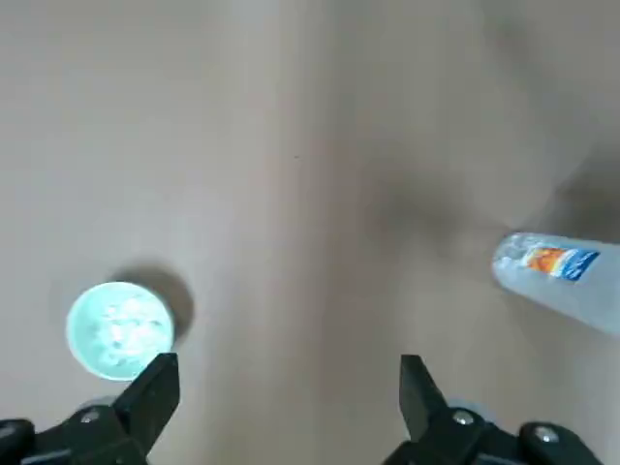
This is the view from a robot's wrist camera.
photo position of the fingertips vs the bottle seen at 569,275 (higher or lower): lower
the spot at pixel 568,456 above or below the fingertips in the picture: below
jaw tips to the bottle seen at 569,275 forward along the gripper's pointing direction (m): 0.246
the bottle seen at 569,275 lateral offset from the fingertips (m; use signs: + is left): -0.279
